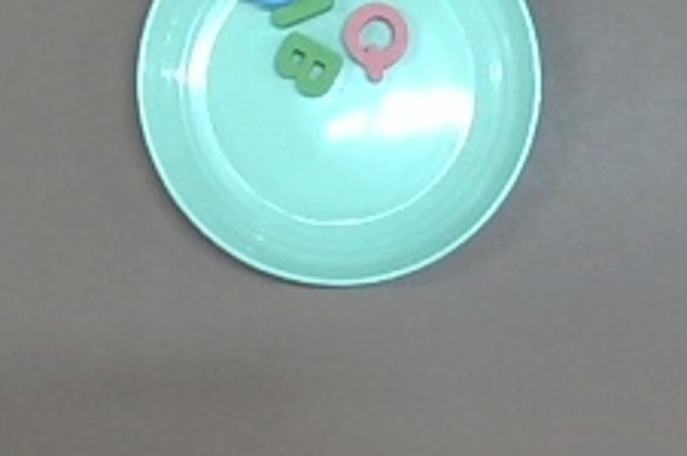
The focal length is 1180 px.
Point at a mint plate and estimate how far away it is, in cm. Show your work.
Location: (360, 186)
Edge pixels: (135, 83), (539, 83)
Size in pixels = 539 - 135 = 404 px
Real size ≈ 19.9 cm
Depth = focal length * real size / size in pixels = 1180 * 19.9 / 404 = 58.1 cm
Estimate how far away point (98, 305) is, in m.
0.610
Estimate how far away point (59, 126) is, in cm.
60.2
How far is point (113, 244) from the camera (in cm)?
60.8
